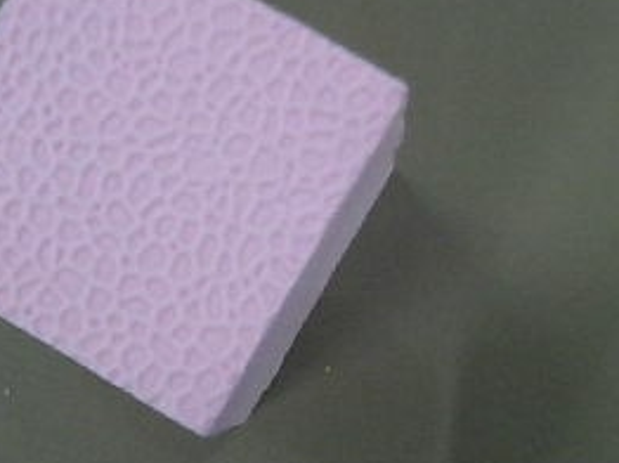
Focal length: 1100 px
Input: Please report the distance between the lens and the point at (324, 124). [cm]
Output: 16.4
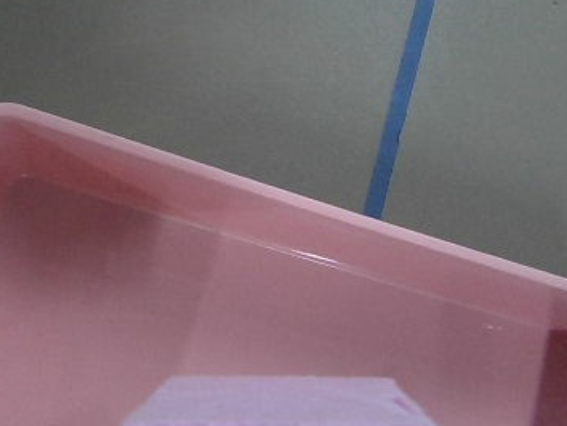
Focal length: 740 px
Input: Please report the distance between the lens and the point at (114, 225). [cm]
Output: 33.0
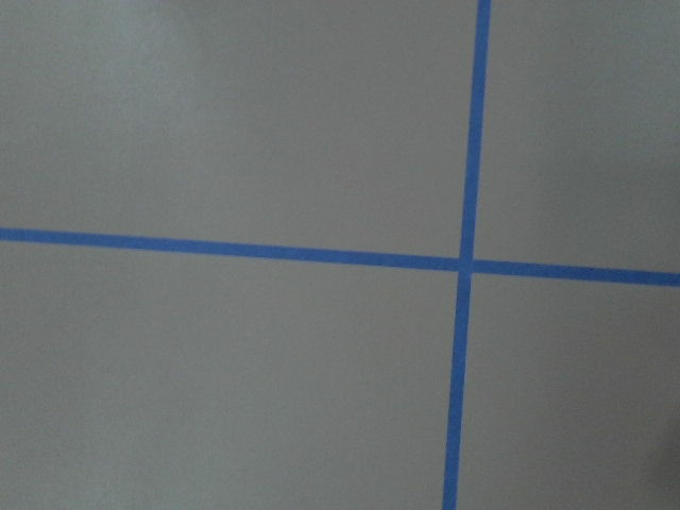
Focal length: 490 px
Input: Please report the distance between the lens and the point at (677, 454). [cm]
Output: 35.5
